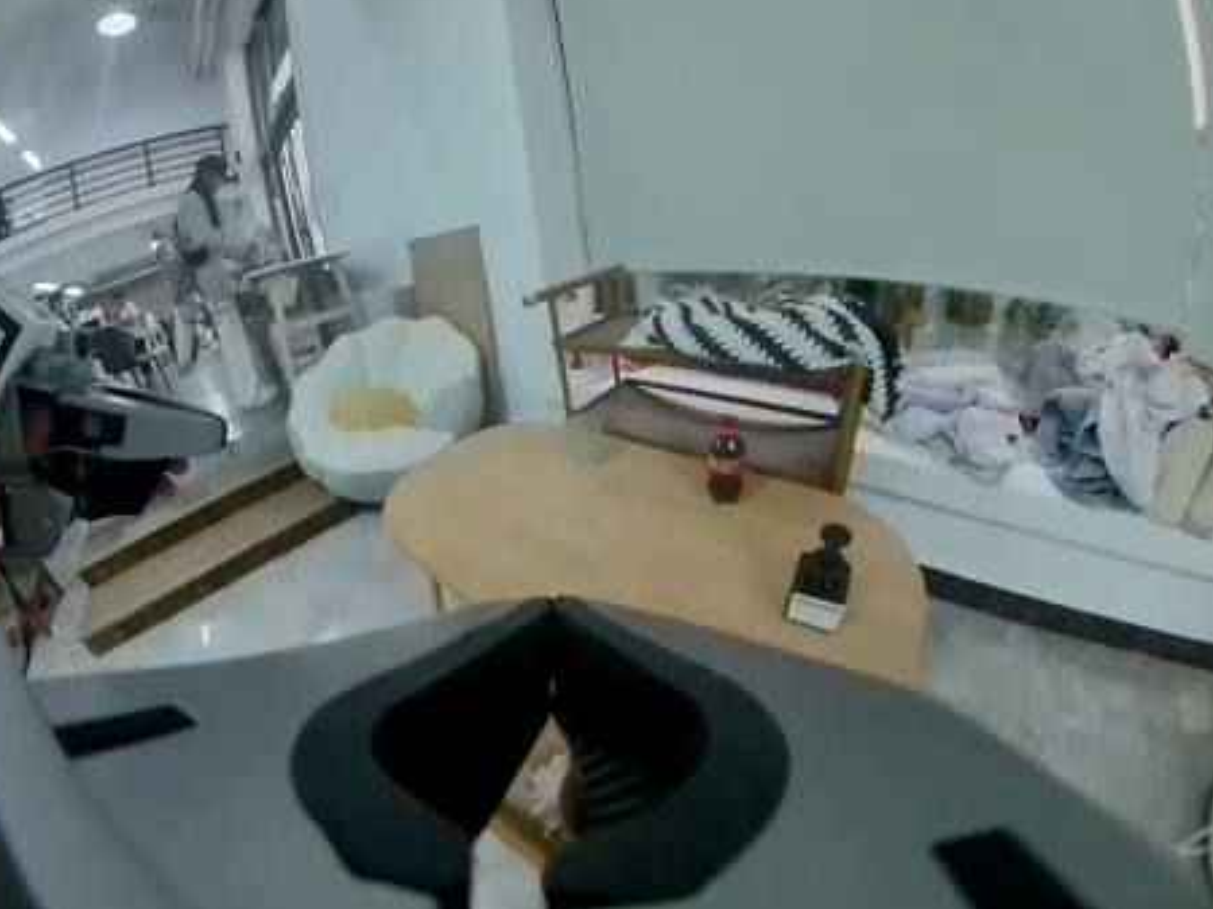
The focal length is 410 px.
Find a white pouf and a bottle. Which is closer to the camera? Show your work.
White pouf: pixel (424, 360), depth ≈ 177.8 cm
Bottle: pixel (723, 451), depth ≈ 64.6 cm
Comparison: 64.6 < 177.8
Closer: bottle
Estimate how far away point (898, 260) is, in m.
0.786
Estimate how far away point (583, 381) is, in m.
1.489
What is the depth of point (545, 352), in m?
1.518
